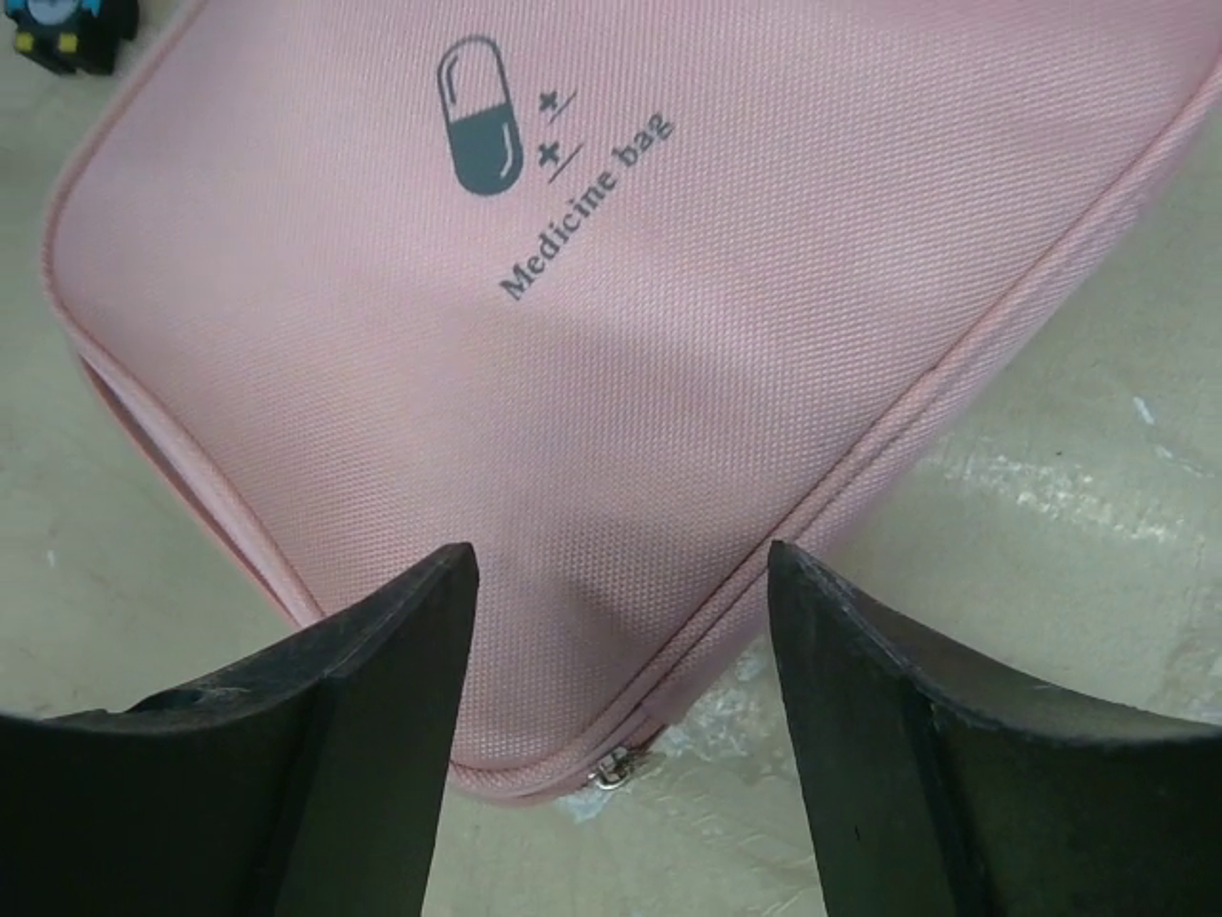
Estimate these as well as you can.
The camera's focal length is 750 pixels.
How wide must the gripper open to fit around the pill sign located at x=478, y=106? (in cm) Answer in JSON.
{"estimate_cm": 1.6}
